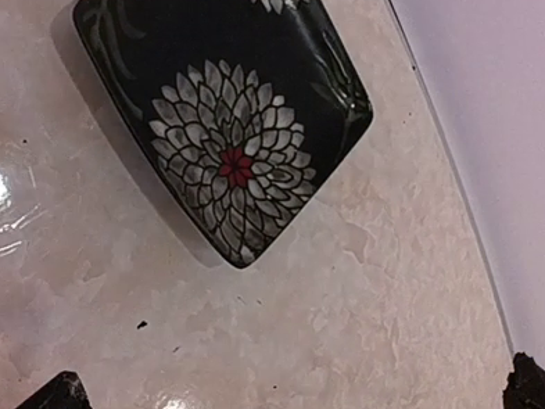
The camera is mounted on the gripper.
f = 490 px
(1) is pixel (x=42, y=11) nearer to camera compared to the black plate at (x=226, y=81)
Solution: Yes
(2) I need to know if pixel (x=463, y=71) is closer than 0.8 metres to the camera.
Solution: Yes
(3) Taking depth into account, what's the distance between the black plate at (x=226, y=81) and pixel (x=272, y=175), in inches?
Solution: ~2.8 inches
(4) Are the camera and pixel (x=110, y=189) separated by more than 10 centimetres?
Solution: Yes
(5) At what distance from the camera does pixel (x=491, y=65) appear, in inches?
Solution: ~18.8 inches
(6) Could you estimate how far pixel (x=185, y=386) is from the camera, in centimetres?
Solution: ~30.2 centimetres
